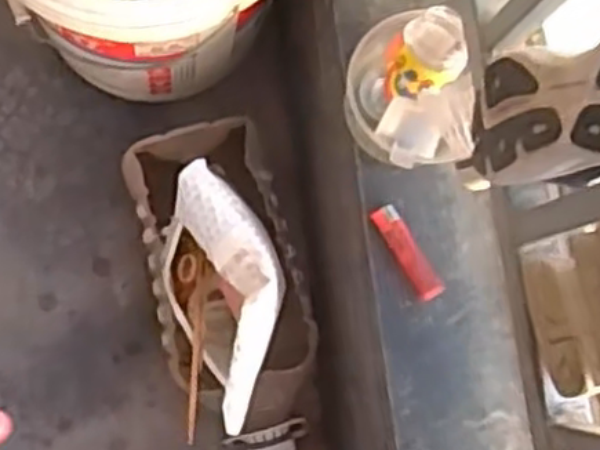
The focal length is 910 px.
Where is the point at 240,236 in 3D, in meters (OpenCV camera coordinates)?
(-0.050, 0.008, 0.744)

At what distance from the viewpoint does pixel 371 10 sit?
2.543ft

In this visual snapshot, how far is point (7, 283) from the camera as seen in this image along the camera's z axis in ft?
3.241

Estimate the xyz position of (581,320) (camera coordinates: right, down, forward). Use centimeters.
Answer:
(14.9, 5.0, 53.3)

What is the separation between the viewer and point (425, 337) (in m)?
0.743

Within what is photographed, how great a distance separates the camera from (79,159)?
3.287ft

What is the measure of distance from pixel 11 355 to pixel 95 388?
0.100 metres

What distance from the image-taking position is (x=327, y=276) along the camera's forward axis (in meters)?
0.865

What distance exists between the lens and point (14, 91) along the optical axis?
101.1 cm

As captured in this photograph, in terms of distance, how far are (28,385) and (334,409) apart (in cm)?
33.0

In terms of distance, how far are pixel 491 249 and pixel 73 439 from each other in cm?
49.3

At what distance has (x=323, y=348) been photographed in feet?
3.033

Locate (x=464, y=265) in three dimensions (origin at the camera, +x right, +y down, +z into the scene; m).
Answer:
(0.126, 0.030, 0.759)

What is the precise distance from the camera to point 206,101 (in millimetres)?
1008

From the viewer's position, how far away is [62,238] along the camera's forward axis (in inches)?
39.22
